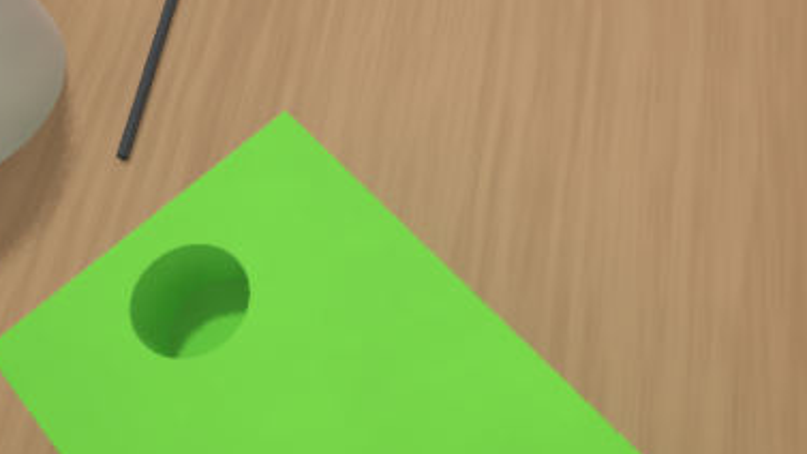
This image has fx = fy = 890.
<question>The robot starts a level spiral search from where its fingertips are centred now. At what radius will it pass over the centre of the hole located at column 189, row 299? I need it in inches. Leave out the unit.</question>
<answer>4.2</answer>
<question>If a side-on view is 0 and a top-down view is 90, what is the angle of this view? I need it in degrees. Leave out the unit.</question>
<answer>64</answer>
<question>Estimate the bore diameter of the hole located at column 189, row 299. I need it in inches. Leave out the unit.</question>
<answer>1.4</answer>
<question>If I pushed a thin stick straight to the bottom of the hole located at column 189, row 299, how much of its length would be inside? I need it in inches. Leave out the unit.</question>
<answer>1.2</answer>
